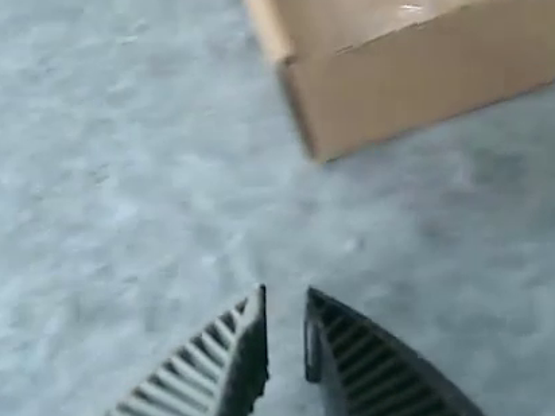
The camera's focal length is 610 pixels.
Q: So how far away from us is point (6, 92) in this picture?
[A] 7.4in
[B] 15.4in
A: A
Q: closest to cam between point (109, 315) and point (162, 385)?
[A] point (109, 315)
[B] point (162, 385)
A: B
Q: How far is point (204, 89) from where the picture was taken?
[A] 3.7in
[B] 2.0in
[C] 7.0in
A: C
